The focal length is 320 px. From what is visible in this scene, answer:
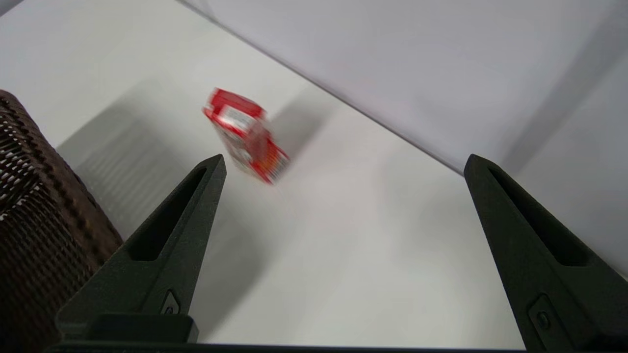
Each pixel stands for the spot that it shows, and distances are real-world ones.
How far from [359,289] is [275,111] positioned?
212mm

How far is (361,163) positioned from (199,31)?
12.80 inches

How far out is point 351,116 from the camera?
0.337m

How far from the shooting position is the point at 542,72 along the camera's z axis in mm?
171

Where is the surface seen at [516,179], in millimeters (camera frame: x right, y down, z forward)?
(157, 1, 245)

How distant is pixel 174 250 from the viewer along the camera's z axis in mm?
82

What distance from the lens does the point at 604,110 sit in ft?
0.538

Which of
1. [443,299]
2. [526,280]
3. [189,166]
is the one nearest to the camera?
[526,280]

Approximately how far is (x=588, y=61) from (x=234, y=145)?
9.24 inches

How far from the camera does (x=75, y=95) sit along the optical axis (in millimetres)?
432

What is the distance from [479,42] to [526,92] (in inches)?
1.61

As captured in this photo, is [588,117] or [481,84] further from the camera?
[481,84]

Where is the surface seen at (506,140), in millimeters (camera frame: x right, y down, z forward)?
(137, -27, 225)

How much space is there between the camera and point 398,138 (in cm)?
31.3

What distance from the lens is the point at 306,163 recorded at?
318mm

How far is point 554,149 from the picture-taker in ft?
0.666

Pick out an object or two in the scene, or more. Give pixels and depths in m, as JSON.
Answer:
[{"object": "milk", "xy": [245, 135], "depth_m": 0.240}]

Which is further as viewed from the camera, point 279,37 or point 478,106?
point 279,37
